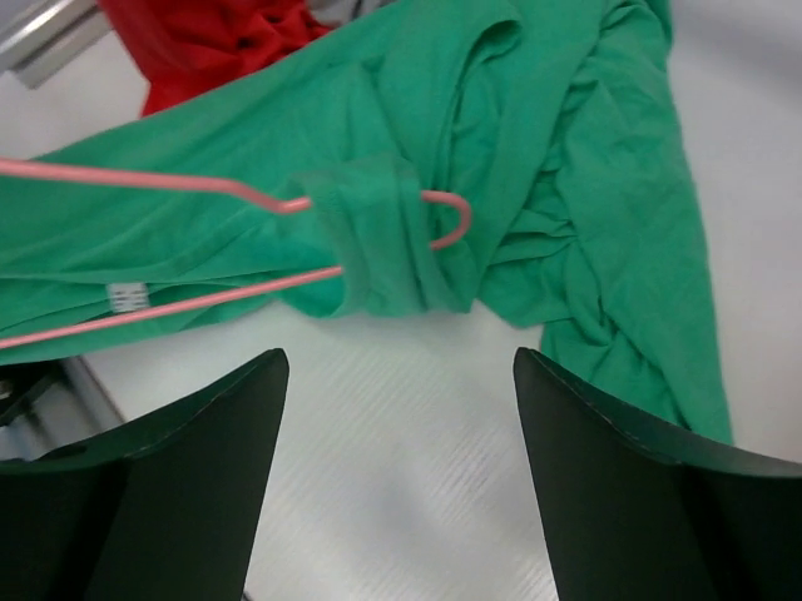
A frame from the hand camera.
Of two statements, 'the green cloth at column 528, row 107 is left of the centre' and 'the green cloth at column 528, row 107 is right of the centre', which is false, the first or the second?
the first
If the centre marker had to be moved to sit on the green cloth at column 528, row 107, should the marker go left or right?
right
